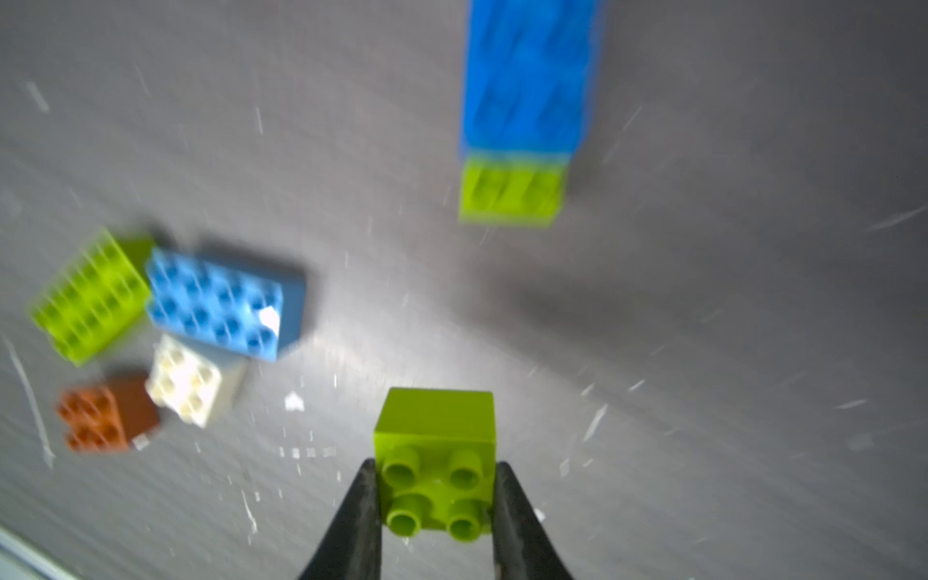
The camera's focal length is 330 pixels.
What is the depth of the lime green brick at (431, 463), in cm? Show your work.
Actual size ≈ 2.9 cm
Edge pixels: (376, 461), (495, 467)
Apparent size = √((495 − 376)² + (467 − 461)²) = 119 px
Depth = focal length × actual size / apparent size = 330 × 2.9 / 119 = 8.0 cm
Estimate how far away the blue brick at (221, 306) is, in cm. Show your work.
Actual size ≈ 3.4 cm
Edge pixels: (214, 344), (229, 266)
Apparent size = √((229 − 214)² + (344 − 266)²) = 79 px
Depth = focal length × actual size / apparent size = 330 × 3.4 / 79 = 14.2 cm
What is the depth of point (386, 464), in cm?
7.7
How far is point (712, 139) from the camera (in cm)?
12.9
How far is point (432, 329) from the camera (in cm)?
15.6
